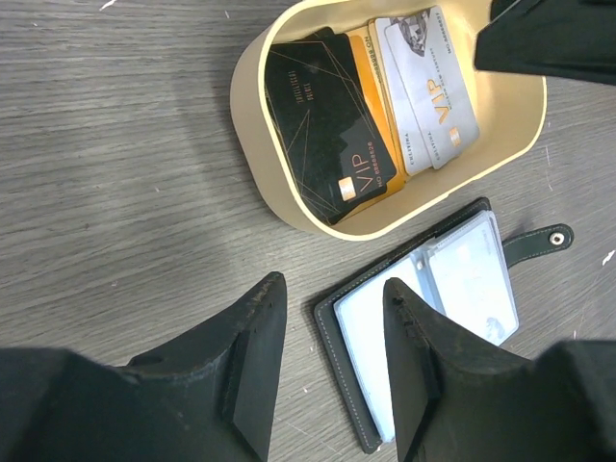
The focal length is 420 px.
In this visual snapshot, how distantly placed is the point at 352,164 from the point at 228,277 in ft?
0.278

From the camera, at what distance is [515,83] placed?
0.264m

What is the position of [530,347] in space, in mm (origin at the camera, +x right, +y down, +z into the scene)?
(184, 97, 328)

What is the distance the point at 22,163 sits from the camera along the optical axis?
159mm

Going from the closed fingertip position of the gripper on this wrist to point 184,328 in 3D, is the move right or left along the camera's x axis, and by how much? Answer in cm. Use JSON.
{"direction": "left", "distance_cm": 6.4}

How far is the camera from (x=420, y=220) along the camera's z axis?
10.13 inches

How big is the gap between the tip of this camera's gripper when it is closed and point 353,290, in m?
0.081

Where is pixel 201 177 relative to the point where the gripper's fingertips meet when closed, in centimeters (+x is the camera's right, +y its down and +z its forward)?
(-5.6, -4.3, 4.1)

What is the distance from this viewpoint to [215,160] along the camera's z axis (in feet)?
0.632

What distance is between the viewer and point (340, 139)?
0.693 feet

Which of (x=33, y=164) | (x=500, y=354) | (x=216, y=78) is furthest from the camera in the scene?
(x=216, y=78)

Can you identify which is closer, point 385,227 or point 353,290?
point 385,227

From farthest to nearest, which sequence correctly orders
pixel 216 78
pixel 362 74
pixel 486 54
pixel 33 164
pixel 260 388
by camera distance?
pixel 362 74, pixel 216 78, pixel 33 164, pixel 486 54, pixel 260 388

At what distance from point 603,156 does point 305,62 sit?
12.86 inches

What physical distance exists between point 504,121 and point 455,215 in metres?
0.073

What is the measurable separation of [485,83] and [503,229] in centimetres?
10.6

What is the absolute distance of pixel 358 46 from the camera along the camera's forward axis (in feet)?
0.701

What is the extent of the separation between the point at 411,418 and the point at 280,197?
11.2 cm

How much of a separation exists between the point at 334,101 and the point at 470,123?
0.337ft

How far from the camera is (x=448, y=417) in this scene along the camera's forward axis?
0.192ft

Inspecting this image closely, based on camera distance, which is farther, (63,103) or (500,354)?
(63,103)

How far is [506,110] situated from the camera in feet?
0.890

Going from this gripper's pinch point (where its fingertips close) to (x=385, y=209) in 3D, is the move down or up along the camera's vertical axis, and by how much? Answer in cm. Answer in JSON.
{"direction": "up", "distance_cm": 3.0}

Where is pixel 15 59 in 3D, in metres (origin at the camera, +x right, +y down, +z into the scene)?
(-0.104, -0.061, 0.156)

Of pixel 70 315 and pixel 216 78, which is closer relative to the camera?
pixel 70 315

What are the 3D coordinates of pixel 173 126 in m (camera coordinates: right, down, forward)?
(-0.057, -0.045, 0.183)

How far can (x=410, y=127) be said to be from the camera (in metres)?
0.234
